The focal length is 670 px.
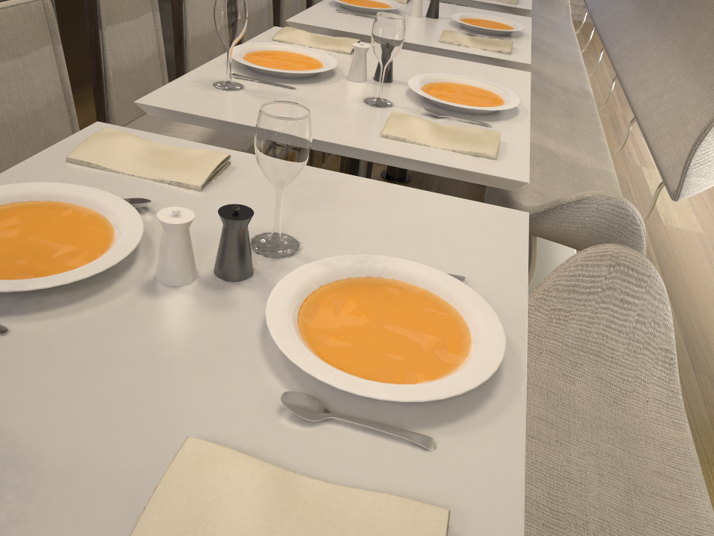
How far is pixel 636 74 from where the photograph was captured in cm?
288

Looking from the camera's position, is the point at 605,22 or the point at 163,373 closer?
the point at 163,373

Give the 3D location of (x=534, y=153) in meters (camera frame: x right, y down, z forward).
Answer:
(0.63, -0.41, 2.36)

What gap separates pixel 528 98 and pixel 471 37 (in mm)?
715

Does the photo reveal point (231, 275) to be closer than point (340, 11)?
Yes

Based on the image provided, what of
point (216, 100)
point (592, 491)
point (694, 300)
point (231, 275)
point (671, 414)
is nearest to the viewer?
point (231, 275)

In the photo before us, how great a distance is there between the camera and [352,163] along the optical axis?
6.59 feet

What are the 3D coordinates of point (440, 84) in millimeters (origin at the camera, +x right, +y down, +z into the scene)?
(244, -539, 1945)

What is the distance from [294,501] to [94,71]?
1820 mm

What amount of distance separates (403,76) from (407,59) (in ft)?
0.71

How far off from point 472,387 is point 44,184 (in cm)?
77

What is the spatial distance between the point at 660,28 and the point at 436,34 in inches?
48.7

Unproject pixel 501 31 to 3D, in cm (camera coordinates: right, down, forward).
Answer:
(60, -98, 273)

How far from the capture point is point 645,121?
2405 mm

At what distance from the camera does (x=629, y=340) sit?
54.0 inches

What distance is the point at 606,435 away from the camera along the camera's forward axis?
124 centimetres

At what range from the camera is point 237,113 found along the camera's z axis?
1578 millimetres

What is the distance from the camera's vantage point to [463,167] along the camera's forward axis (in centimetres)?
147

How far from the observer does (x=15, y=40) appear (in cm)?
166

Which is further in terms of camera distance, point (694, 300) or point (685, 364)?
point (694, 300)

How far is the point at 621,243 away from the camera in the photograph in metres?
1.74

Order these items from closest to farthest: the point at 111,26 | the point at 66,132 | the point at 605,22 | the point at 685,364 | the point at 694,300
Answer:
1. the point at 66,132
2. the point at 111,26
3. the point at 685,364
4. the point at 694,300
5. the point at 605,22

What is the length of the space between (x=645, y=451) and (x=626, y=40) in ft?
9.08
